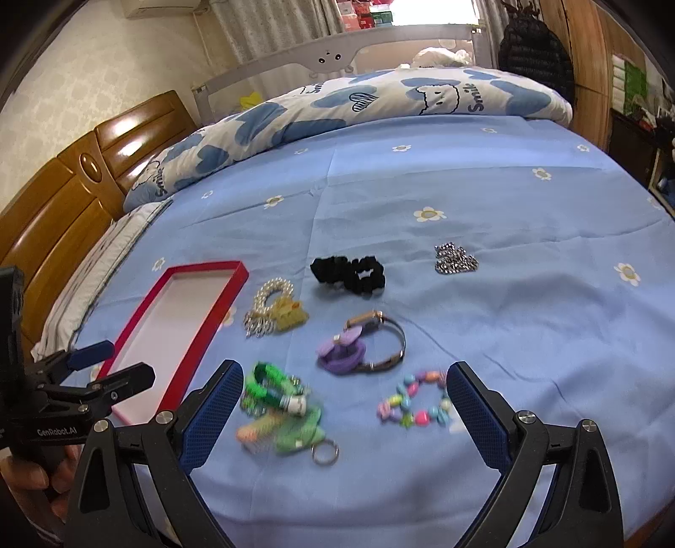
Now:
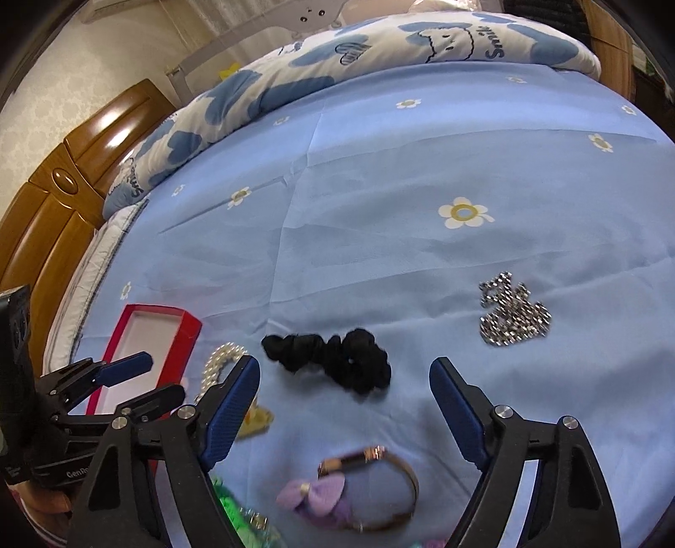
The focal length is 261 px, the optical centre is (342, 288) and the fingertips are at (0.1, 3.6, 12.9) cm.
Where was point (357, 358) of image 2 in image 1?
[368, 269]
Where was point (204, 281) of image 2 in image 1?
[246, 251]
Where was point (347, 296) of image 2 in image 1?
[357, 252]
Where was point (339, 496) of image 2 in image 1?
[358, 335]
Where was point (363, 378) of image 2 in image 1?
[369, 282]
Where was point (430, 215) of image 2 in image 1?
[409, 215]
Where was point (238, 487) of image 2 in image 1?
[279, 362]
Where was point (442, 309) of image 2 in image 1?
[413, 258]
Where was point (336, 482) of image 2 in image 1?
[356, 329]
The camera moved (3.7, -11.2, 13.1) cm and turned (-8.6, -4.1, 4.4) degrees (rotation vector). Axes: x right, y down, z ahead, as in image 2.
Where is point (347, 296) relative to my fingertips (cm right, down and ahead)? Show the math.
Same point in image 1: (357, 252)
Lens distortion: small
Without the rotation = (357, 252) rotated by (8.6, 4.1, -4.4) degrees = (372, 209)
Shift in y = 209 - 296 = -87 px
Pixels from centre = 209 - 288 = -79 px
Depth = (focal length × move down - pixels from centre × move ahead) / shift = (261 × (-11.2) - (-79) × 13.1) / (-87) = (-2923.2 - (-1034.9)) / (-87) = -1888.3 / (-87) = 21.7 cm
Right of the camera = (x - centre x) × depth / focal length = (347 - 342) × 21.7 / 261 = 0.4 cm
Down from the camera = (y - centre y) × depth / focal length = (296 - 288) × 21.7 / 261 = 0.7 cm
Offset = (right, down, depth) - fingertips = (0.4, 0.7, 21.7) - (0.1, 3.6, 12.9) = (0.3, -2.9, 8.8) cm
Would closing now pinch that exact spot? no
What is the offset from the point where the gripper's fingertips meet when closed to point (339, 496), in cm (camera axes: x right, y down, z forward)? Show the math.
Same point in image 1: (358, 335)
Lens distortion: too large to triangulate
Depth by eye ≈ 11.1 cm
Right of the camera ≈ -0.2 cm
Down from the camera ≈ 11.6 cm
Offset = (right, down, depth) - fingertips = (-0.2, 11.6, 11.1) - (0.1, 3.6, 12.9) = (-0.3, 8.0, -1.8) cm
Would closing now pinch that exact spot? no
